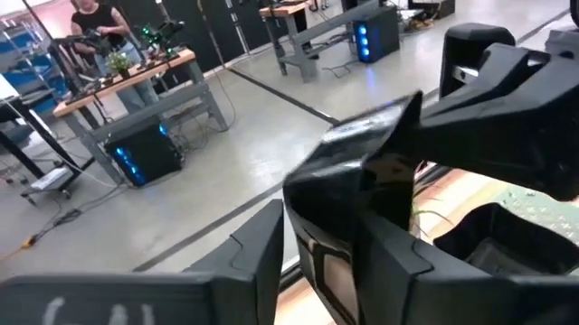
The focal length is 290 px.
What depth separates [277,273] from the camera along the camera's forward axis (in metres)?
0.087

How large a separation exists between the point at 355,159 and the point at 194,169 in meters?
2.682

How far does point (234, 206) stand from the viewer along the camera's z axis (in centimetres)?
205.3

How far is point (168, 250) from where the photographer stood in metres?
1.895

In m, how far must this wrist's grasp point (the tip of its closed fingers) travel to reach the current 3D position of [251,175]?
2.203

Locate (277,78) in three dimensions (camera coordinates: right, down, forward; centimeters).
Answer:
(-18.7, -115.5, 389.1)

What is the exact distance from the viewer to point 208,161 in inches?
105.30

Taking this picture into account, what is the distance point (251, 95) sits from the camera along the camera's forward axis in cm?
367.8

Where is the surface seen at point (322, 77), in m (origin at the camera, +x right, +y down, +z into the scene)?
(0.371, -1.045, 3.482)

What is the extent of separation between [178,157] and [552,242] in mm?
2786

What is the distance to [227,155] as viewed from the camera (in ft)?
8.689

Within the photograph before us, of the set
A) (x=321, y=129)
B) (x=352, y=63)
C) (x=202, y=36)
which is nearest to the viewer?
(x=321, y=129)

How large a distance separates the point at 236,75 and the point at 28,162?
277.3 cm

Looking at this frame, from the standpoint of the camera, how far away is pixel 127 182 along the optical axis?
9.170 ft

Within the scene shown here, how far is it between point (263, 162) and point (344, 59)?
205.2cm

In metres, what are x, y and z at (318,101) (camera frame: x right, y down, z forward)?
(0.281, -0.649, 2.997)

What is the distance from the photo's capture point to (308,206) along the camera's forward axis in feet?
0.332

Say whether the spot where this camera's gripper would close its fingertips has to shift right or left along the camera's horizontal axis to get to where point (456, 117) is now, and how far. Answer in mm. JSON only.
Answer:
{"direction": "right", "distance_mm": 62}

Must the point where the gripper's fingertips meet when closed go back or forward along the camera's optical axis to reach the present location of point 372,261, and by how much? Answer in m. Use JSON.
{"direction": "back", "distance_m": 0.031}

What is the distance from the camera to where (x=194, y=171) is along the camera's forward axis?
260.0cm

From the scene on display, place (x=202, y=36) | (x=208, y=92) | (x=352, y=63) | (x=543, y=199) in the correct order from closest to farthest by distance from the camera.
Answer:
(x=543, y=199) < (x=208, y=92) < (x=352, y=63) < (x=202, y=36)

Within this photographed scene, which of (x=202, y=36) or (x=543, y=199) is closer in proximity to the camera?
(x=543, y=199)

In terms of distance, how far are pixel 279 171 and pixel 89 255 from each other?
1.509m

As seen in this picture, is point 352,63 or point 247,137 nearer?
point 247,137

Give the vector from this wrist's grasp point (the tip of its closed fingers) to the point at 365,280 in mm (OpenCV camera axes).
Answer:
(11, 14, -26)

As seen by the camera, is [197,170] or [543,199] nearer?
[543,199]

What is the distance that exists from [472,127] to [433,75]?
3.041 metres
